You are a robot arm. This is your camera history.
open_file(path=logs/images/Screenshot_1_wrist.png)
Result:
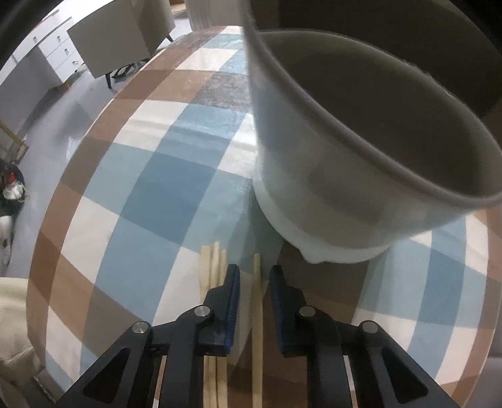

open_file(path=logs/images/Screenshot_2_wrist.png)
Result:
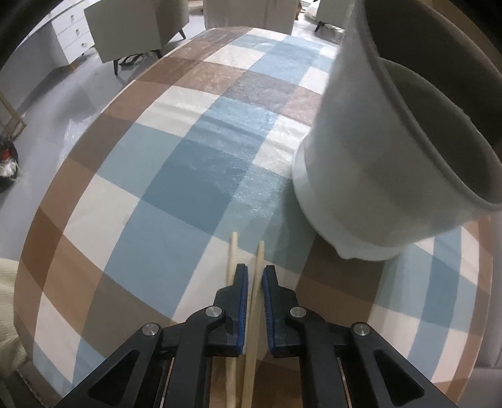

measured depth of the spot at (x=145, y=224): 13.2 centimetres
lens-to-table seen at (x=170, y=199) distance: 14.0 centimetres
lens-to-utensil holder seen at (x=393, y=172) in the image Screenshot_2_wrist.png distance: 6.3 centimetres
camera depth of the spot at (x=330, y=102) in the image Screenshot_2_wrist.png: 8.1 centimetres
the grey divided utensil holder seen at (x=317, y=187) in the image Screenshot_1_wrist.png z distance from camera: 5.9 centimetres
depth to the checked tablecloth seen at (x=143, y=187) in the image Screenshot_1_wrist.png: 15.1 centimetres
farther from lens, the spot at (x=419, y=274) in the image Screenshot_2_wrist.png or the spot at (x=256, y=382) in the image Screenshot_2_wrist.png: the spot at (x=419, y=274) in the image Screenshot_2_wrist.png
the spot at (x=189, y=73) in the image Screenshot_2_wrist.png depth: 20.2 centimetres
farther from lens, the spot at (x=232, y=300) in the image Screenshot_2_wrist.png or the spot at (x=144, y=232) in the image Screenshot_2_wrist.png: the spot at (x=144, y=232) in the image Screenshot_2_wrist.png
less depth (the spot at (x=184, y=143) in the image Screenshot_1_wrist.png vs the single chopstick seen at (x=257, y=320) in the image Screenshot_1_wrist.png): the single chopstick seen at (x=257, y=320) in the image Screenshot_1_wrist.png
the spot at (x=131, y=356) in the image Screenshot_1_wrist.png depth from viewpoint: 4.7 centimetres
